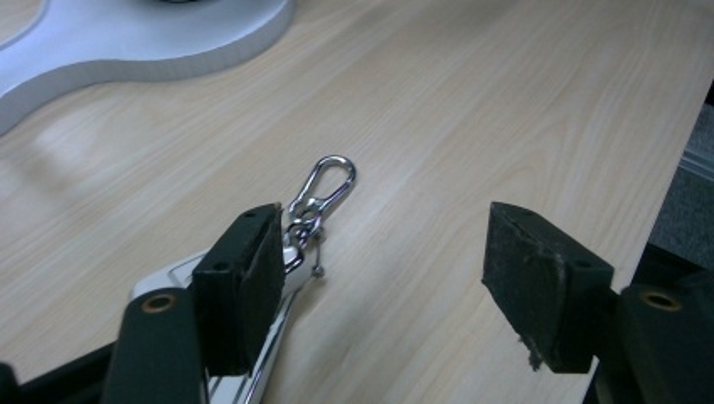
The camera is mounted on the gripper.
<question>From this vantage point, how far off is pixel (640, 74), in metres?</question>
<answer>0.250 m or so.</answer>
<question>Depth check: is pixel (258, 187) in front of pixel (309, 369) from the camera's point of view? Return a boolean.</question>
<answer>false</answer>
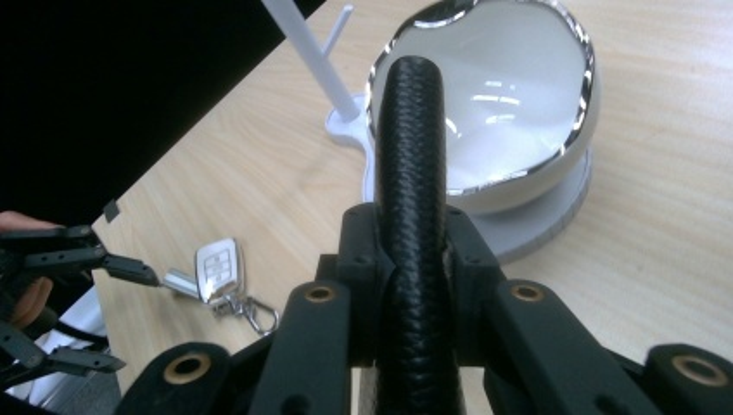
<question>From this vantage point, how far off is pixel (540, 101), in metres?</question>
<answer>0.215 m or so.</answer>
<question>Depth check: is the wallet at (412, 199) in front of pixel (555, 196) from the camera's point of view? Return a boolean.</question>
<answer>true</answer>
